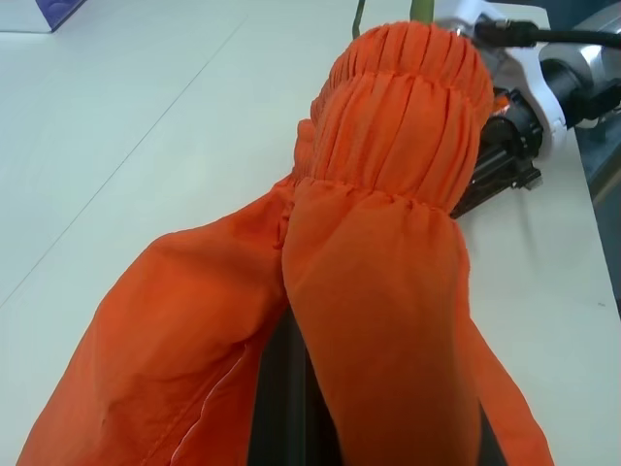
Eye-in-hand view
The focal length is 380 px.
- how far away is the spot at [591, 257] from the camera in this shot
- 267 millimetres.
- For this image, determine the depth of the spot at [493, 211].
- 292 millimetres.
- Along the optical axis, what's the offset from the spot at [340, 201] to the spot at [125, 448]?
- 24 millimetres.
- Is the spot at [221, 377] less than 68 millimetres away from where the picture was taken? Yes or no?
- No.
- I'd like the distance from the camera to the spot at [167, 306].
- 89 millimetres.
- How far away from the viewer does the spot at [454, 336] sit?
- 71 millimetres.
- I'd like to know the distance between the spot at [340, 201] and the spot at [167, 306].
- 50 millimetres.
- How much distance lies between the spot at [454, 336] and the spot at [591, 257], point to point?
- 260 millimetres.
